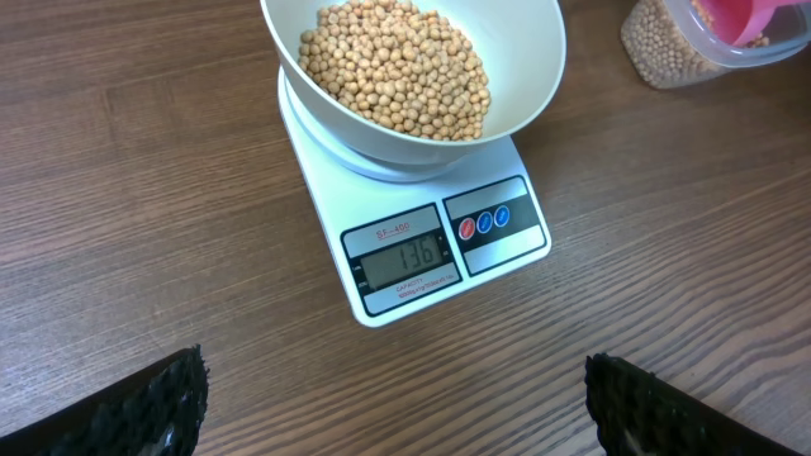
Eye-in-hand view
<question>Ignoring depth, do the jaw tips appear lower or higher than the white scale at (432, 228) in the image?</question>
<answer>Lower.</answer>
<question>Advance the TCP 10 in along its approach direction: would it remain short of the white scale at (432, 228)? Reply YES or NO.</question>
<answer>NO.</answer>
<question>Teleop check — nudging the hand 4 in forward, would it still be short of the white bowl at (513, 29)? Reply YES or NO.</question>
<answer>YES.</answer>
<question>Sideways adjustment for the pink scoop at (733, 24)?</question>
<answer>11 in right.</answer>
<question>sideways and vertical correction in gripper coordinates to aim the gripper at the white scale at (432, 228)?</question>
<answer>1 in right / 2 in down.</answer>
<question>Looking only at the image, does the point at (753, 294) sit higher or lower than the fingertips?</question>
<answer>Higher.</answer>
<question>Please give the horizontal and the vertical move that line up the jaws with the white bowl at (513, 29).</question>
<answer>3 in right / 3 in up.</answer>
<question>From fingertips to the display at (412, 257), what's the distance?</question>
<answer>Approximately 7 in.</answer>
